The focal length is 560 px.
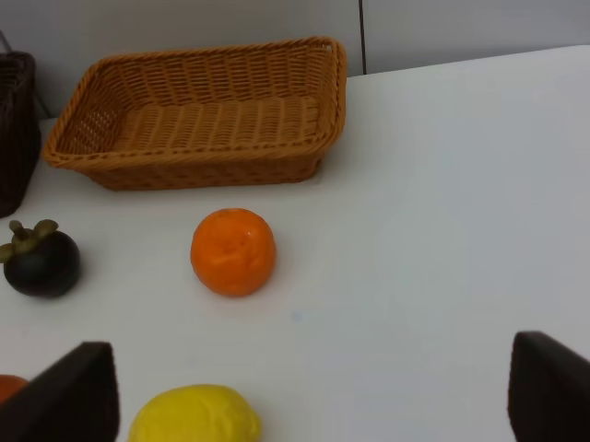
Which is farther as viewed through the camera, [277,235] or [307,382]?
[277,235]

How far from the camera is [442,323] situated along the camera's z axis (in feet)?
1.421

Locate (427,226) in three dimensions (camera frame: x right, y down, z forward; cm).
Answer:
(11.6, 0.5, 50.1)

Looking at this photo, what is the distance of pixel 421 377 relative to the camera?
40.5 cm

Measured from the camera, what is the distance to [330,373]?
0.415 m

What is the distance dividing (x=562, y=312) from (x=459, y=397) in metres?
0.109

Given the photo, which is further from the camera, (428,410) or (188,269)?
(188,269)

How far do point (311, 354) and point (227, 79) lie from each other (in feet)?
1.183

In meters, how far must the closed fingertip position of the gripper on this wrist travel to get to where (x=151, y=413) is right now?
0.263

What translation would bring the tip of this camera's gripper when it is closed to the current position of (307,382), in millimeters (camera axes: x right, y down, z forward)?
(5, 88, 292)

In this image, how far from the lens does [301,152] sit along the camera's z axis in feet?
1.641

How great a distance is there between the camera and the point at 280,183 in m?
0.562

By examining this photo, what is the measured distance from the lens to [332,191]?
0.546 m

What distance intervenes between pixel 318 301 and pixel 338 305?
0.056 feet

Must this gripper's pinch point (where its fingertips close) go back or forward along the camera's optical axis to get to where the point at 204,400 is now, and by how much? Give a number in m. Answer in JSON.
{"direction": "forward", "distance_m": 0.232}

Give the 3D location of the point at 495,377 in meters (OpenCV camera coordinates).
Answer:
(0.140, 0.110, 0.400)

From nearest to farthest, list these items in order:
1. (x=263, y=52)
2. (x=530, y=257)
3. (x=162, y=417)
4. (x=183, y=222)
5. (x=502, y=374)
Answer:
(x=162, y=417) < (x=502, y=374) < (x=530, y=257) < (x=183, y=222) < (x=263, y=52)

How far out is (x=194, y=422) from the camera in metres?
0.342

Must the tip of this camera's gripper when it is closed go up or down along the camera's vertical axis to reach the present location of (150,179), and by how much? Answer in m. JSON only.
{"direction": "up", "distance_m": 0.072}

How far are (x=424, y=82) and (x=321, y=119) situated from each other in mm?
147

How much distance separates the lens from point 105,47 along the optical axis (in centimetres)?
67.4

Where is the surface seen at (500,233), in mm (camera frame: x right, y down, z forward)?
(175, 10, 487)

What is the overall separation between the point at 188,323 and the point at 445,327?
0.204 meters

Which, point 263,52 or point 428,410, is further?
point 263,52

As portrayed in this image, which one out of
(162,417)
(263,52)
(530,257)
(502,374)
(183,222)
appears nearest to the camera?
(162,417)

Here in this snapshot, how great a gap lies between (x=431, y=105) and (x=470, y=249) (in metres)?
0.205

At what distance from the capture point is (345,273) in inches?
18.74
